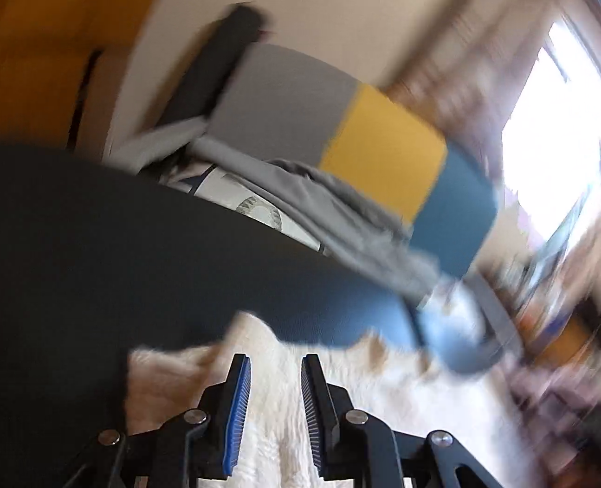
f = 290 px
**Question:** In terms of distance to the camera, which is greater: pixel (x=265, y=253) or the dark bench @ (x=50, y=263)?
Options: the dark bench @ (x=50, y=263) | pixel (x=265, y=253)
**Answer:** pixel (x=265, y=253)

**Question:** How much distance separates the camera from pixel (x=368, y=253)?
Options: 48.7 cm | 74.5 cm | 113.9 cm
**Answer:** 74.5 cm

**Question:** Need the closer of pixel (x=383, y=316) and pixel (x=78, y=121) to the camera.
Options: pixel (x=78, y=121) | pixel (x=383, y=316)
**Answer:** pixel (x=383, y=316)

**Question:** How far does the dark bench @ (x=50, y=263) sit from pixel (x=78, y=121)?
Options: 24.8 cm | 48.4 cm | 94.3 cm | 12.7 cm
**Answer:** 94.3 cm

**Question:** Pixel (x=93, y=106) and pixel (x=342, y=460): which one is nearer to the camera?
Options: pixel (x=93, y=106) | pixel (x=342, y=460)
**Answer:** pixel (x=342, y=460)

**Question:** Give the depth of pixel (x=163, y=100) relative to the camera.
Options: 263.3 cm | 104.8 cm | 166.1 cm | 66.1 cm
**Answer:** 104.8 cm

**Question:** How far off is pixel (x=93, y=106) from pixel (x=342, y=460)?
Options: 40.0 cm | 127.3 cm | 71.4 cm
**Answer:** 127.3 cm

**Question:** Estimate the true distance between pixel (x=368, y=253) and pixel (x=383, y=316).
Options: 35.1 cm | 70.4 cm | 17.5 cm | 141.2 cm
**Answer:** 35.1 cm

